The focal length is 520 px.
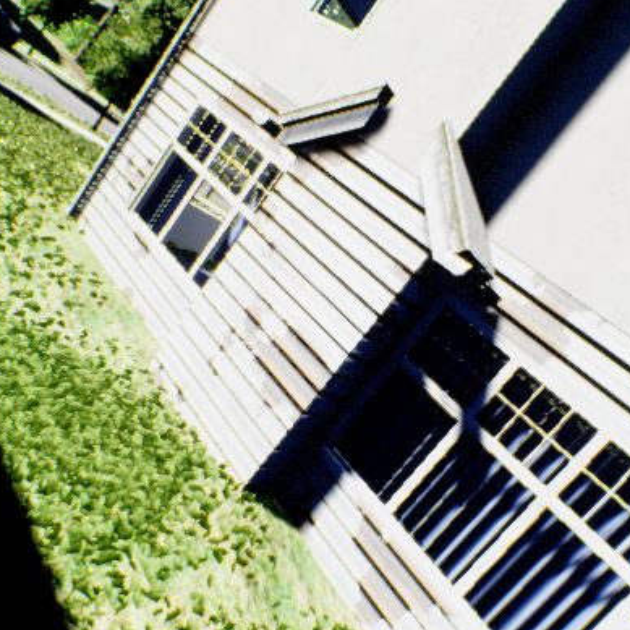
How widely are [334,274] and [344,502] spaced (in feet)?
7.39

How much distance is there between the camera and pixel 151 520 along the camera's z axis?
3.75 m

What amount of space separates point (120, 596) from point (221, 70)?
6.87 metres

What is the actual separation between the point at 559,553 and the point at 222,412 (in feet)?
11.2

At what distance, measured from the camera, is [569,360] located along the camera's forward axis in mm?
4166

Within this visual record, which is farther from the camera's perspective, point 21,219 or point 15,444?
point 21,219

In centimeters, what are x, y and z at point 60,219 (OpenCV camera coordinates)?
(-380, -140, 839)

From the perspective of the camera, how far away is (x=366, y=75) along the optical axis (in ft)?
20.3

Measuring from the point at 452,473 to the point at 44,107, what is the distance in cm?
2385

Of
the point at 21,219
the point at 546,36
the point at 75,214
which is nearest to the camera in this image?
the point at 546,36

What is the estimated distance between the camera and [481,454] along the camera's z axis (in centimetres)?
462

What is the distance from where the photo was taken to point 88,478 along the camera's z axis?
3.81 m

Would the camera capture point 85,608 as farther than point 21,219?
No

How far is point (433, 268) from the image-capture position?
4.68 metres

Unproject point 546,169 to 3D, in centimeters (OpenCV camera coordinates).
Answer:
(215, -133, 469)

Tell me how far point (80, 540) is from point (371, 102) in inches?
172

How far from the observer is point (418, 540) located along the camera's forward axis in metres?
4.87

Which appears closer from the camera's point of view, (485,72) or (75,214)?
(485,72)

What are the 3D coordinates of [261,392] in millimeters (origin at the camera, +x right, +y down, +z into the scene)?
(-509, 789, 5170)

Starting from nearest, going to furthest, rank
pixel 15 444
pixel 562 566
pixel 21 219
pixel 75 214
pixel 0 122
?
1. pixel 15 444
2. pixel 562 566
3. pixel 21 219
4. pixel 75 214
5. pixel 0 122

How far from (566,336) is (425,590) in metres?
2.55

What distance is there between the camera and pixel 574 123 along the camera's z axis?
4.65m

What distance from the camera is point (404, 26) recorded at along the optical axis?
605 cm
